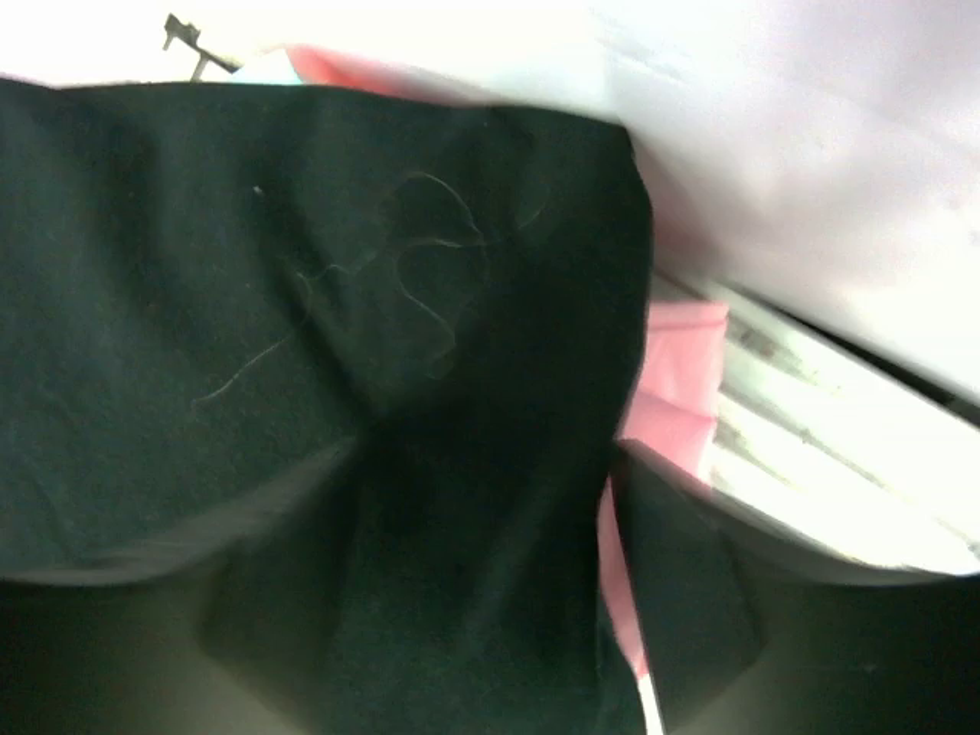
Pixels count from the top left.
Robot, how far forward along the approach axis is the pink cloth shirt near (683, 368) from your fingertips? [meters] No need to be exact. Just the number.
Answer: 0.05
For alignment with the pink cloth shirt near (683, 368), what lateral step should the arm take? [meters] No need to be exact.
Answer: 0.07 to the right
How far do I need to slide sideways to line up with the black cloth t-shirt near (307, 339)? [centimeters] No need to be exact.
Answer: 4 to the left
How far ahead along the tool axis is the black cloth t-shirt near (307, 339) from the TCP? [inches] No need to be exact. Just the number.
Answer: 1
